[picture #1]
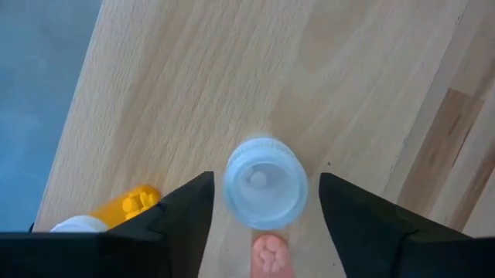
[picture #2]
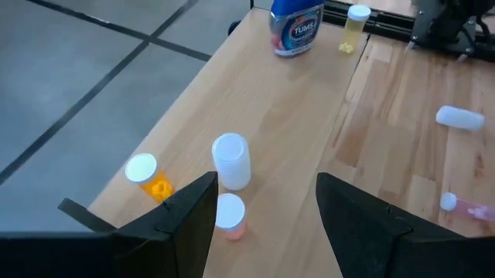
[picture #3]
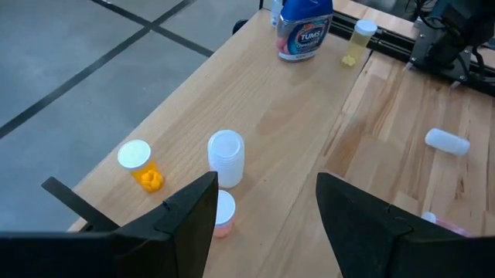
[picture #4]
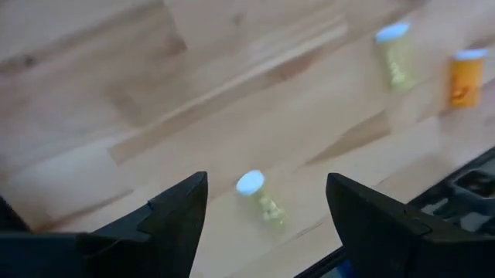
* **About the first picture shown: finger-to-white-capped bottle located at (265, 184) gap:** 2.2 cm
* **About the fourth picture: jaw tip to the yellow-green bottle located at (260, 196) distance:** 15.2 cm
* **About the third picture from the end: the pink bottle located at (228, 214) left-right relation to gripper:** left
